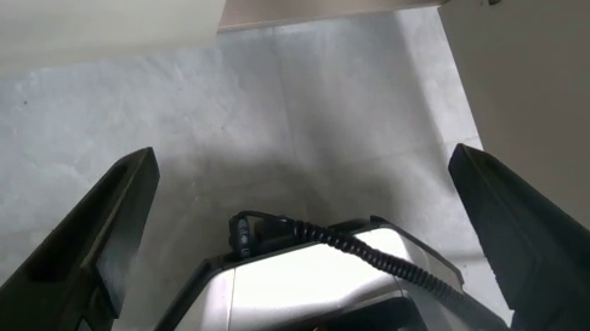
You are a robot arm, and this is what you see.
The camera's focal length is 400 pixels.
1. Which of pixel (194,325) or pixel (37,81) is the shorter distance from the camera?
pixel (194,325)
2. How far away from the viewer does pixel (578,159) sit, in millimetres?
509
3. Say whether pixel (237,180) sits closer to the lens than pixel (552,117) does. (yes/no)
no
